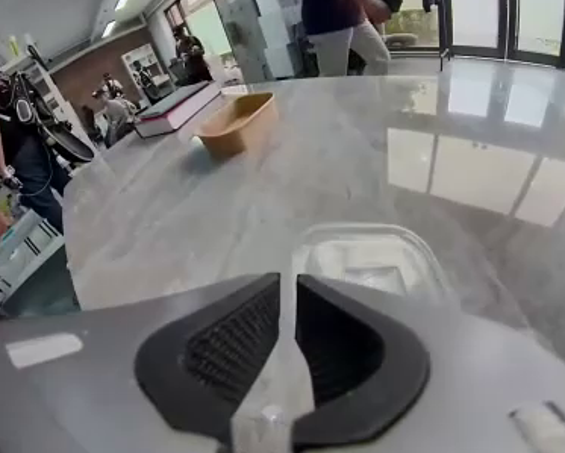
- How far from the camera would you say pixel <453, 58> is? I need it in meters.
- About 1.861 m.
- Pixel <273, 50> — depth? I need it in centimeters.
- About 268.2 cm.
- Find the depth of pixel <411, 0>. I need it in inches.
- About 64.5 in.
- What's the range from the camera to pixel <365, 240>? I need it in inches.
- About 8.4 in.
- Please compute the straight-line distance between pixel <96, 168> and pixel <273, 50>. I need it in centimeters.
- About 320.8 cm.
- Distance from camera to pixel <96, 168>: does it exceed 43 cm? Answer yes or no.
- Yes.
